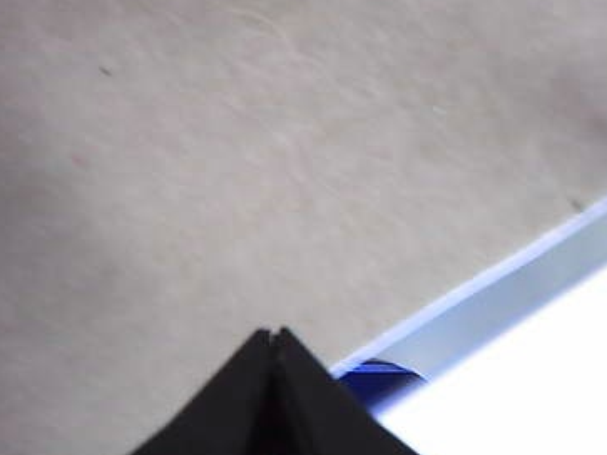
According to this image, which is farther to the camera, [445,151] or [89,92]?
[445,151]

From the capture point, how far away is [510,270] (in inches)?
16.37

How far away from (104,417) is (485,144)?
0.823ft

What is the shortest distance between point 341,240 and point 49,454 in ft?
0.554

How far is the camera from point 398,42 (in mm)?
433

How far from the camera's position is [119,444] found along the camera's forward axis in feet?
1.072

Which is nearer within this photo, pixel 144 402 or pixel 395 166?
pixel 144 402

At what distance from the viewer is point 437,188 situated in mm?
415

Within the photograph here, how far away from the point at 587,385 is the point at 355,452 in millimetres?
360

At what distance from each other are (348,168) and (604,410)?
0.609 ft

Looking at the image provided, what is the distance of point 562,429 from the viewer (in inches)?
15.73

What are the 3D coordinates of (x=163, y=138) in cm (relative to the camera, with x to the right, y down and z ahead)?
(-7.0, -4.4, 37.2)

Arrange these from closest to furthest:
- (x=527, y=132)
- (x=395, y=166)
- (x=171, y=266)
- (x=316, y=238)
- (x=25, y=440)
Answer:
(x=25, y=440) < (x=171, y=266) < (x=316, y=238) < (x=395, y=166) < (x=527, y=132)

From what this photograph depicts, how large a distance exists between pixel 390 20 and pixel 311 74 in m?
0.064

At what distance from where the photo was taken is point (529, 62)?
0.459m

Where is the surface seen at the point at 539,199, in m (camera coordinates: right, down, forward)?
(0.132, -0.016, 0.434)

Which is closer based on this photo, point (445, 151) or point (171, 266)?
point (171, 266)

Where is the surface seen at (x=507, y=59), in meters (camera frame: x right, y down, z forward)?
(0.121, -0.100, 0.454)

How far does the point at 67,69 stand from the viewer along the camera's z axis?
36.5 cm

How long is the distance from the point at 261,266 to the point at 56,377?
0.107 m

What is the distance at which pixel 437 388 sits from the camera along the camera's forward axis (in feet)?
1.265

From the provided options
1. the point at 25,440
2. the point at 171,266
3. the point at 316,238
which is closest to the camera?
the point at 25,440

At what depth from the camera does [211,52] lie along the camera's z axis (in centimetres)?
39.2
